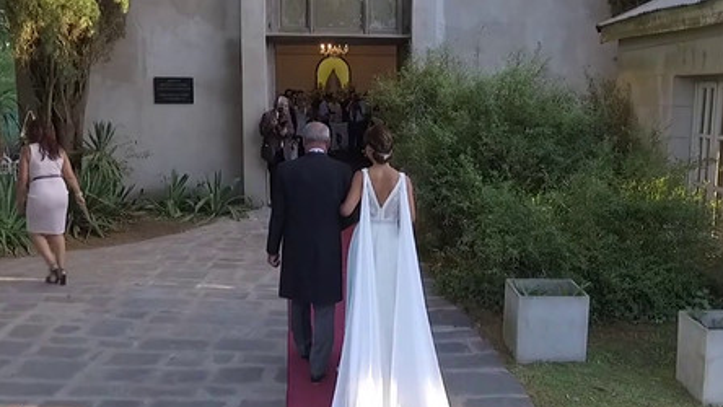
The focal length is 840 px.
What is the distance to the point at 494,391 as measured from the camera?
5.05 metres

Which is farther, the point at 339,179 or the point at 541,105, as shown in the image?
the point at 541,105

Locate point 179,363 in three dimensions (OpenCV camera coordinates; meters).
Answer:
(-1.21, 1.07, 5.60)

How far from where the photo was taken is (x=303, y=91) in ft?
62.3

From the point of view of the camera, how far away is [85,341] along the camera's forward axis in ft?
20.1

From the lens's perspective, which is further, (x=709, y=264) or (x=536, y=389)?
(x=709, y=264)

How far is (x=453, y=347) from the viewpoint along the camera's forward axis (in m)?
5.97

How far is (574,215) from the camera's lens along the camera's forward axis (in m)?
6.58

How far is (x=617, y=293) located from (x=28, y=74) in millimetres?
8297

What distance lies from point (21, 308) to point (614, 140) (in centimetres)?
608

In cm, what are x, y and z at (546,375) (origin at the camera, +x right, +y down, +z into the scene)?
(119, 110, 533)

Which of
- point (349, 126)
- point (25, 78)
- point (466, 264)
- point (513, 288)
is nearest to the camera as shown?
point (513, 288)

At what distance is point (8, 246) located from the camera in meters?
9.35

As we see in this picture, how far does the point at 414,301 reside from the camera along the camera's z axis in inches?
170

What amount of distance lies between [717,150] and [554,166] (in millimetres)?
1604

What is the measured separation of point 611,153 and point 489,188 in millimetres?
1674

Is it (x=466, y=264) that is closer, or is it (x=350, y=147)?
(x=466, y=264)

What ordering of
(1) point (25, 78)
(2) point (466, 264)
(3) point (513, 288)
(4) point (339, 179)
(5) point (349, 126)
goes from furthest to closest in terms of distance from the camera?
(5) point (349, 126), (1) point (25, 78), (2) point (466, 264), (3) point (513, 288), (4) point (339, 179)

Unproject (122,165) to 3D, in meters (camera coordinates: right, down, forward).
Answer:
(-3.48, -0.55, 12.42)

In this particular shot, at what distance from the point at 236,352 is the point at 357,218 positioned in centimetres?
160

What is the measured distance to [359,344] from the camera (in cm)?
429

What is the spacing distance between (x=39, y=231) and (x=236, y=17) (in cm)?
581

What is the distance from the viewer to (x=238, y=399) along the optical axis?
4940 mm
